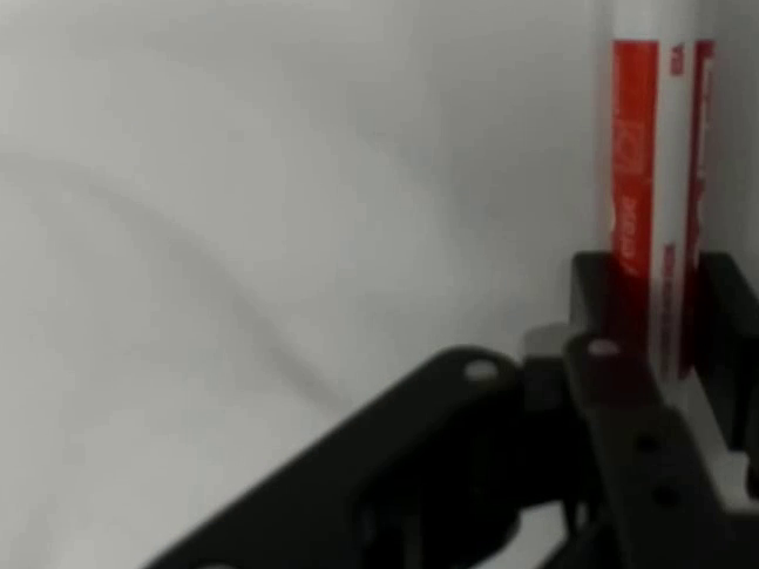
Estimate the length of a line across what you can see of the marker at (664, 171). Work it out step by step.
Physical size: about 1.6 cm
Opposite edges: (611, 170), (703, 172)
Apparent size = sqrt((703 - 611)^2 + (172 - 170)^2) = 92 px
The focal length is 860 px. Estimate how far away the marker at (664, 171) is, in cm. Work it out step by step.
Distance = focal length * physical size / apparent size = 860 * 1.6 / 92 = 15.0 cm
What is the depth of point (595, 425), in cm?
10.1
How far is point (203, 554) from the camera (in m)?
0.087
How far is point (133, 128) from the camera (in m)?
0.167
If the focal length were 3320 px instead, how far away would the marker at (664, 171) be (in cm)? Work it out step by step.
Distance = focal length * physical size / apparent size = 3320 * 1.6 / 92 = 57.7 cm
